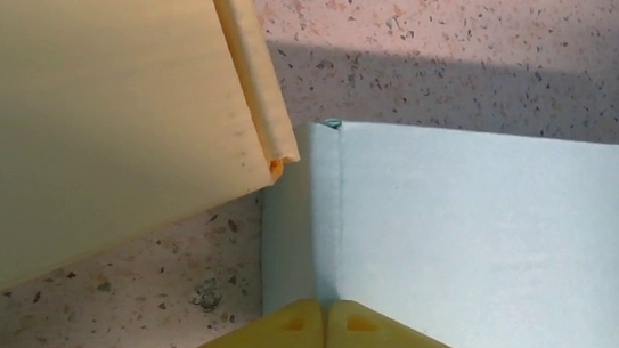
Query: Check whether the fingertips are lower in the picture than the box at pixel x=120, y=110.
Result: yes
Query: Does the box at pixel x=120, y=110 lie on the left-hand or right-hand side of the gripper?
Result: left
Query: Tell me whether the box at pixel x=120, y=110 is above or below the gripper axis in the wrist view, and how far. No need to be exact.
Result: up 0.05 m
